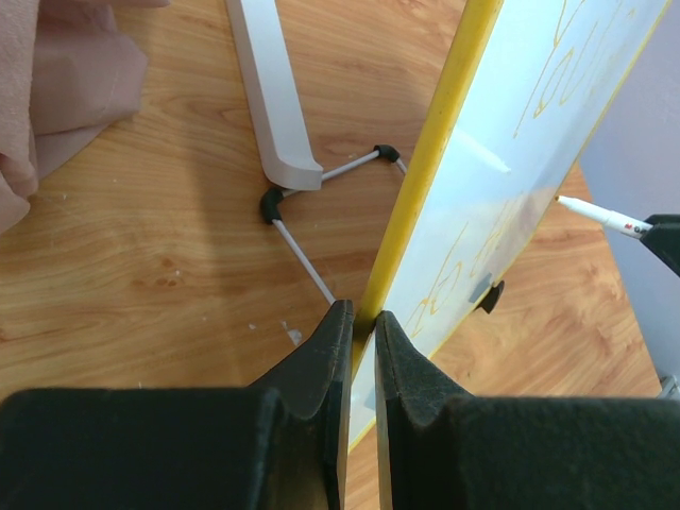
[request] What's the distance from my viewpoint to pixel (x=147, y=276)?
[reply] Around 0.24 metres.
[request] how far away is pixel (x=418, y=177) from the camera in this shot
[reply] Around 0.11 metres.
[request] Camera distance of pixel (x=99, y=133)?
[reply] Around 0.24 metres.
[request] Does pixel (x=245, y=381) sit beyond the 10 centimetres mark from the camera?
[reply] Yes.
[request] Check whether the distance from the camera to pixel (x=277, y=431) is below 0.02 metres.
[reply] No.
